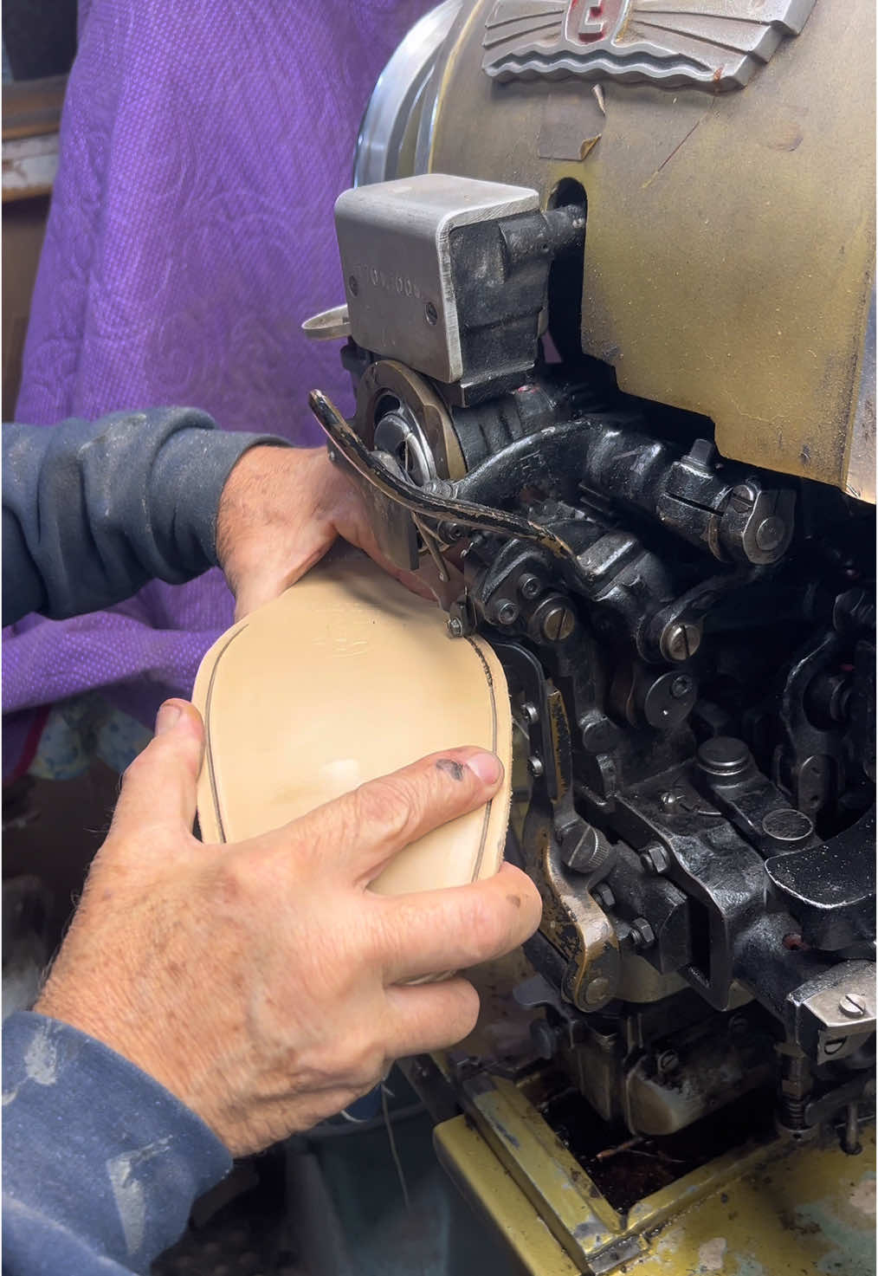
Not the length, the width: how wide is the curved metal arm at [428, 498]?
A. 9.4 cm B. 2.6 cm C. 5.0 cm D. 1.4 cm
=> D
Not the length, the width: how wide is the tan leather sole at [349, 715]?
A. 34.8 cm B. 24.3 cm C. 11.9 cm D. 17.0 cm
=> C
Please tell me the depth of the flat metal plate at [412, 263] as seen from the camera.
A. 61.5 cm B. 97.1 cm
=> A
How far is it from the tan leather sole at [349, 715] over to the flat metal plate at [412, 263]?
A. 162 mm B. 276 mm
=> A
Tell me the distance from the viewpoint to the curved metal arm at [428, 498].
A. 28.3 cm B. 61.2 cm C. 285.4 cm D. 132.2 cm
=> B
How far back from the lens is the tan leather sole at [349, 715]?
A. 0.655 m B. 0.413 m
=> A
